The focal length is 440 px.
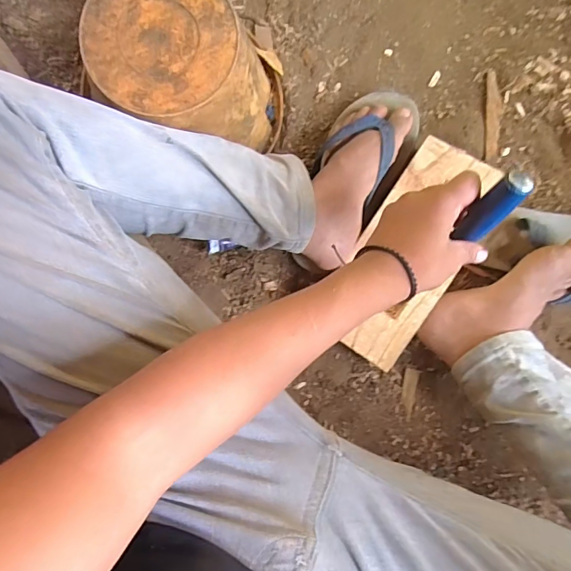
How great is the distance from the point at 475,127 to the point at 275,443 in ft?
1.537

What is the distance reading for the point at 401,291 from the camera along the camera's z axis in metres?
0.344

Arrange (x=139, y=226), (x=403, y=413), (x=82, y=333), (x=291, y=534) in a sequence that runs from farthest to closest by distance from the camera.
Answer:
(x=403, y=413)
(x=139, y=226)
(x=82, y=333)
(x=291, y=534)

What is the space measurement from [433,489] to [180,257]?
0.404m

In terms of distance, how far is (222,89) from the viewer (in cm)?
44.8

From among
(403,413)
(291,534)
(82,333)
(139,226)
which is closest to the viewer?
(291,534)

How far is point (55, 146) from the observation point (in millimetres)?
337

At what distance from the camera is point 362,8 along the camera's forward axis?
584 mm

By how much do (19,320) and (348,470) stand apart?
0.265 meters

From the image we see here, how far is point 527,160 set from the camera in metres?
0.566

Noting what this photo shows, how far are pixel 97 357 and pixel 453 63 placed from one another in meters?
0.559

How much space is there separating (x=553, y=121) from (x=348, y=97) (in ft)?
0.862

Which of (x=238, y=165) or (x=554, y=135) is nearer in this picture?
(x=238, y=165)

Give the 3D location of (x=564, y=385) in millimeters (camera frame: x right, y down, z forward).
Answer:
(289, 103, 471)

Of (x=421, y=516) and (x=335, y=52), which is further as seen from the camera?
(x=335, y=52)

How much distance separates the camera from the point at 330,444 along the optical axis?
357mm

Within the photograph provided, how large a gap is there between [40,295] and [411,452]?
0.468 metres

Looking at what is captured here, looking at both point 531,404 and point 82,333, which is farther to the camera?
point 531,404

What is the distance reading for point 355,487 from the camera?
0.339 metres

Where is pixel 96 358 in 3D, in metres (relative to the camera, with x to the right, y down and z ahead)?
(-0.138, 0.053, 0.320)

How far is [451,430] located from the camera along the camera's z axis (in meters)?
0.576

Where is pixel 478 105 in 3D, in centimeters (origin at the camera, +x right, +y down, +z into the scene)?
(24.9, -23.3, 57.5)

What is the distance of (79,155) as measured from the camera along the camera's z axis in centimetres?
34.9
